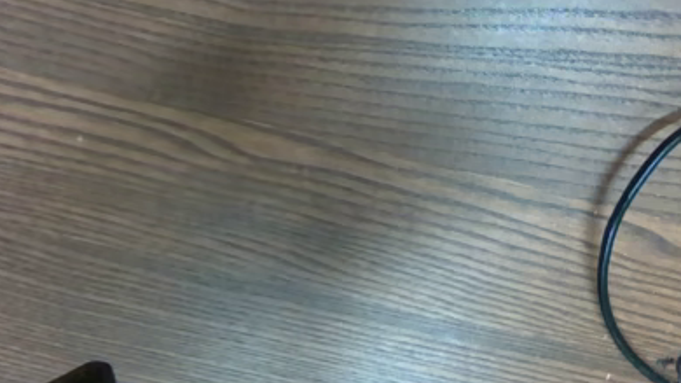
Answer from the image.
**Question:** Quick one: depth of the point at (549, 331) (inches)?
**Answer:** 10.6 in

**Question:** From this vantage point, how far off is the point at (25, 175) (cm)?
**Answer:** 27.1 cm

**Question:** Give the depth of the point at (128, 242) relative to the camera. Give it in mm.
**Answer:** 275 mm

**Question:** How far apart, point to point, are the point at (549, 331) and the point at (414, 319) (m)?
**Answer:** 0.066 m

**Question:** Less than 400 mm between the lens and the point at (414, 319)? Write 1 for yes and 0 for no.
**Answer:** 1

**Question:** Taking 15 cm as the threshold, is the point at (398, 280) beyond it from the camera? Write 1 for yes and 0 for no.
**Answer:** 1

